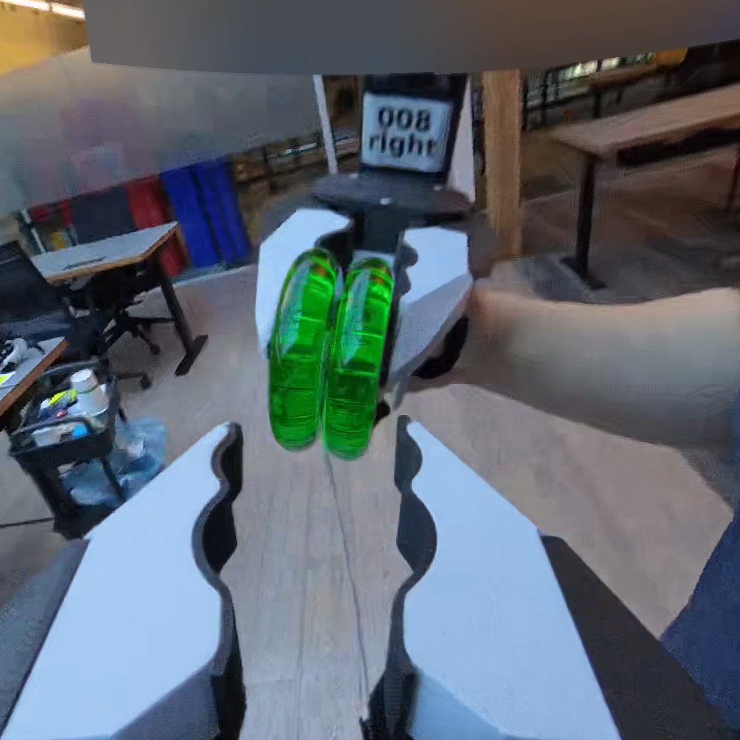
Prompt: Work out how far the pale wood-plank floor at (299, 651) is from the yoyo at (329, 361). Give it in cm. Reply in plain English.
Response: It's about 153 centimetres.

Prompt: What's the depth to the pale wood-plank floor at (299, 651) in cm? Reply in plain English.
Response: Maybe 143 centimetres.

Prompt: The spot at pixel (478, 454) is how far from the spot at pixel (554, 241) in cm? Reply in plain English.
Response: Close to 256 centimetres.

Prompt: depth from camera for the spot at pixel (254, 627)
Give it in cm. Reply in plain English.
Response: Close to 153 centimetres.

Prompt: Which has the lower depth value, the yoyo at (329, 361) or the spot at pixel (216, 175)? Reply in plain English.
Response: The yoyo at (329, 361) is in front.

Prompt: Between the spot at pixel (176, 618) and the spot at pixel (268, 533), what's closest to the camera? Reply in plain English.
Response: The spot at pixel (176, 618) is closer to the camera.

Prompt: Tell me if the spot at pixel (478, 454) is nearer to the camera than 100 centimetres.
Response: no

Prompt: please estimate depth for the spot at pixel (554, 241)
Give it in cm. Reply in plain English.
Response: Approximately 422 centimetres.

